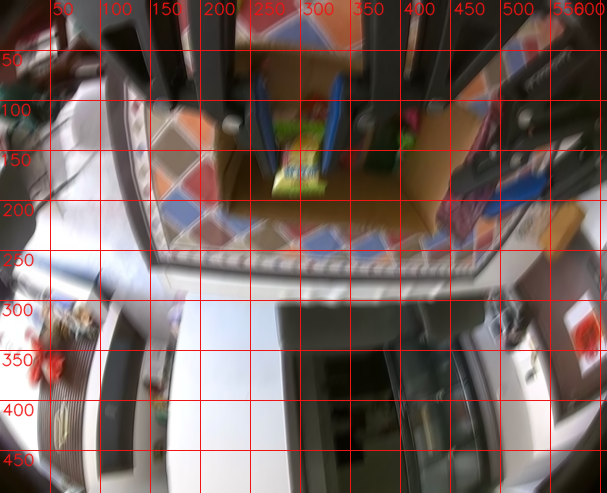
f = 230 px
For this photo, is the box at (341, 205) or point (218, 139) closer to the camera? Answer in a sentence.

Looking at the box at (341, 205) and point (218, 139), what sits nearer the lens is point (218, 139).

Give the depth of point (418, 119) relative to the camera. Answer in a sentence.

Relative to the camera, point (418, 119) sits at a depth of 25.5 cm.

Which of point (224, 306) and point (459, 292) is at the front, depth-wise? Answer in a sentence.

Comparing point (224, 306) with point (459, 292), the nearer to the camera is point (459, 292).

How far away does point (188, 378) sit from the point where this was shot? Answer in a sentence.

Point (188, 378) sits 92.6 cm from the camera.

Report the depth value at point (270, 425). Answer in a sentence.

Looking through the camera, point (270, 425) is about 83.3 cm away.

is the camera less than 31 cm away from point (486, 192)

Yes.

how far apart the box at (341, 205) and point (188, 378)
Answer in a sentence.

Point (188, 378) lies at a distance from the box at (341, 205) of about 120.7 cm.

